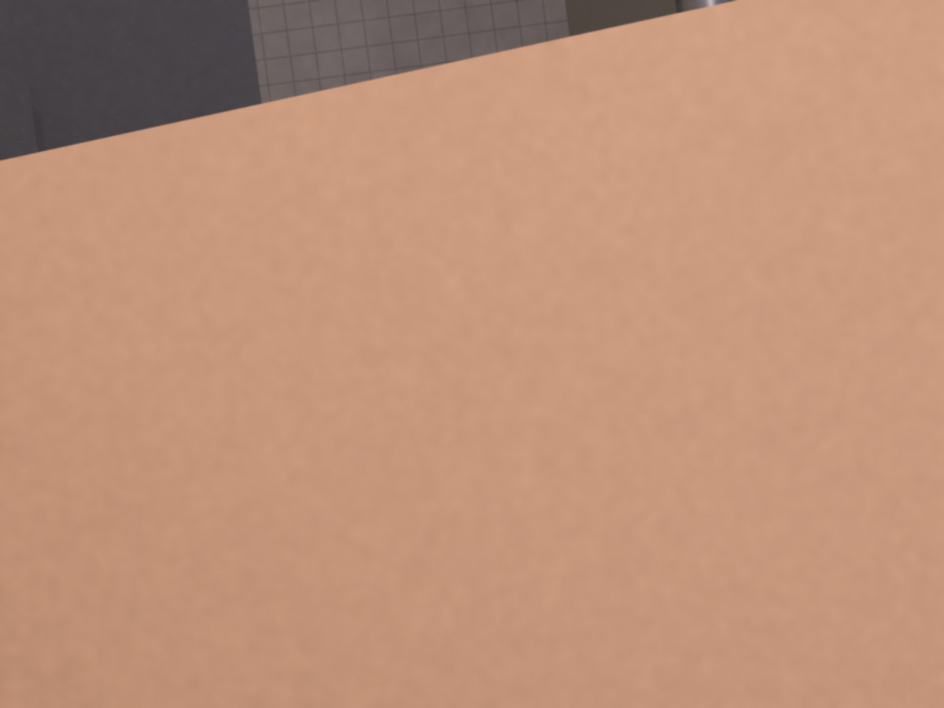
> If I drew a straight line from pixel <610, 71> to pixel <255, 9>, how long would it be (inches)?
131.9 in
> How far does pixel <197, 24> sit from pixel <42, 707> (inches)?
34.5 in
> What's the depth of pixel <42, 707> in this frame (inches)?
33.6 in
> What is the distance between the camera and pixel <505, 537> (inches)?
25.4 in
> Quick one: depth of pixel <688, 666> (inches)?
23.6 in
